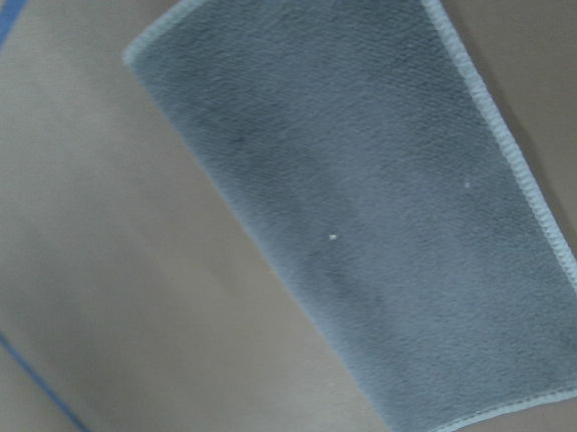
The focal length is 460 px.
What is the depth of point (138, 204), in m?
0.271
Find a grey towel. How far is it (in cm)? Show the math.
Position in the image: (342, 120)
Edge pixels: (279, 277), (501, 119)
Apparent span = √((501 - 279)² + (277 - 119)²) = 272 px
True span ≈ 13.3 cm
Distance = focal length · true span / apparent span = 460 · 13.3 / 272 = 22.5 cm
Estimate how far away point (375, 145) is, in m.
0.205
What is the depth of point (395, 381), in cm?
25.1
